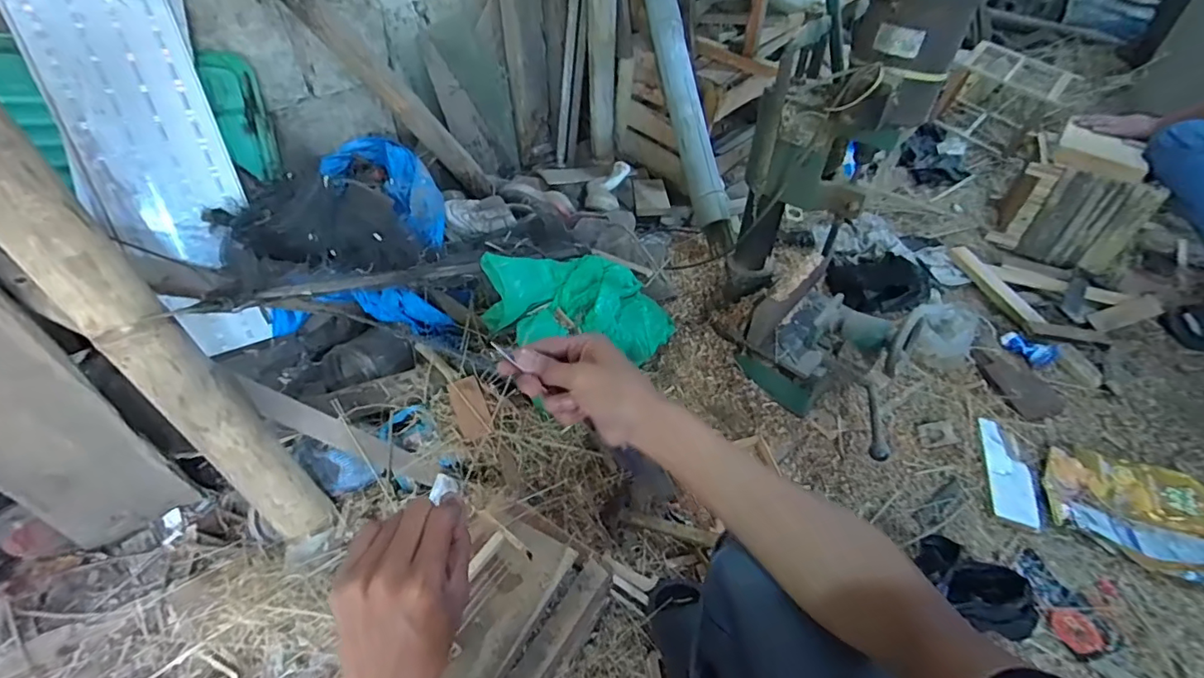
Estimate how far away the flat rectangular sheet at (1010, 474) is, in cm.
99.3
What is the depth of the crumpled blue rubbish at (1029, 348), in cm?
119.3
